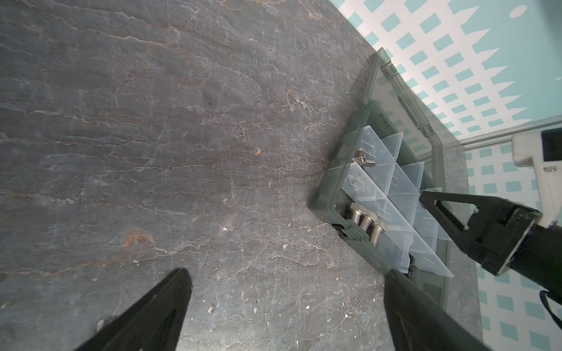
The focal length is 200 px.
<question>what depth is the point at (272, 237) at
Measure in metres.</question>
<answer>approx. 0.232 metres</answer>
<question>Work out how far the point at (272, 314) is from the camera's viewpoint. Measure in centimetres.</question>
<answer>approx. 21.6 centimetres</answer>
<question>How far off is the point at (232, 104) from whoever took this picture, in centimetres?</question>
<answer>approx. 23.3 centimetres</answer>
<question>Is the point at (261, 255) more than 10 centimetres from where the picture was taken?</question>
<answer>yes</answer>
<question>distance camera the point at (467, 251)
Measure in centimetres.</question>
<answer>approx. 22.4 centimetres</answer>
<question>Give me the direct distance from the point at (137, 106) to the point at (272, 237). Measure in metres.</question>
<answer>approx. 0.185 metres</answer>
